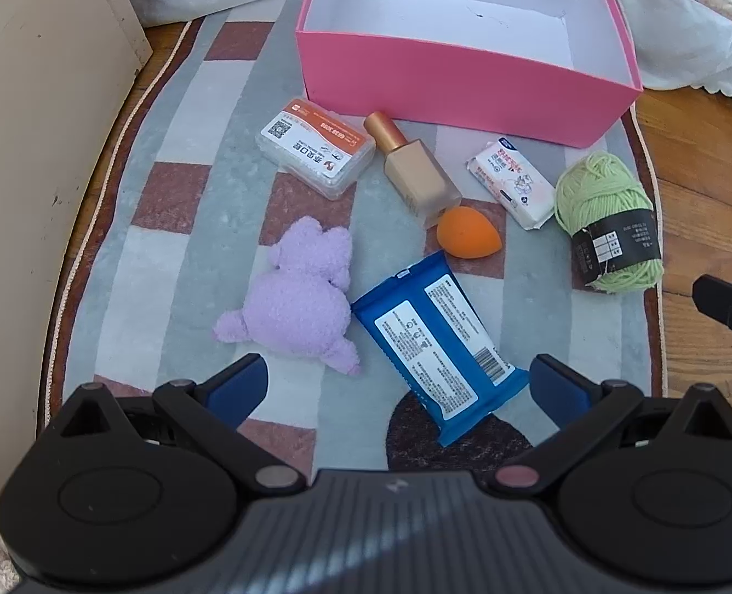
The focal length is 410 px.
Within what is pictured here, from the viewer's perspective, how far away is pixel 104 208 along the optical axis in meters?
0.332

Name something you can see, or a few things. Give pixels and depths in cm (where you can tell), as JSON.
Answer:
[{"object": "orange label", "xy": [330, 127], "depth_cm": 31.7}, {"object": "blue wipes pack", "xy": [438, 341], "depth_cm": 29.2}, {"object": "purple plush", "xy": [303, 300], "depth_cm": 27.9}, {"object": "orange sponge", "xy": [468, 233], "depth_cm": 30.0}, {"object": "beige cabinet panel", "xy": [18, 117]}, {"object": "white tissue pack", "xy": [512, 184], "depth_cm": 32.0}]

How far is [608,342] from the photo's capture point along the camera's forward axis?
31.3 centimetres

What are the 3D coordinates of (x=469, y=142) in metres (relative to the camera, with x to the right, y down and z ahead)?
(0.096, -0.144, 0.353)

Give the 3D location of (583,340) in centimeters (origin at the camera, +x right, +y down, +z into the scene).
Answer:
(18.5, 4.0, 31.3)

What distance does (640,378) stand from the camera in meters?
0.305

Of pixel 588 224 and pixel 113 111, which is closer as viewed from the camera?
pixel 588 224

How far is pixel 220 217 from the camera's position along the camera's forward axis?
33.1cm

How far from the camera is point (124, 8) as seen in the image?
11.68 inches

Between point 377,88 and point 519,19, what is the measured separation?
24.0 cm

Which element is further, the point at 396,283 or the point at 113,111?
the point at 113,111

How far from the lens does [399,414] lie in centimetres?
29.8

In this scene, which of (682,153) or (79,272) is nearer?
(79,272)

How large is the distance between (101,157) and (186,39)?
0.586 feet

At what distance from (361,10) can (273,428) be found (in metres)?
0.437

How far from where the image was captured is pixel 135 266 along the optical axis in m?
0.320

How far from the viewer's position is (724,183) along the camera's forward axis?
365 millimetres

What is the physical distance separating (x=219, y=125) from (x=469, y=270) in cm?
27.1
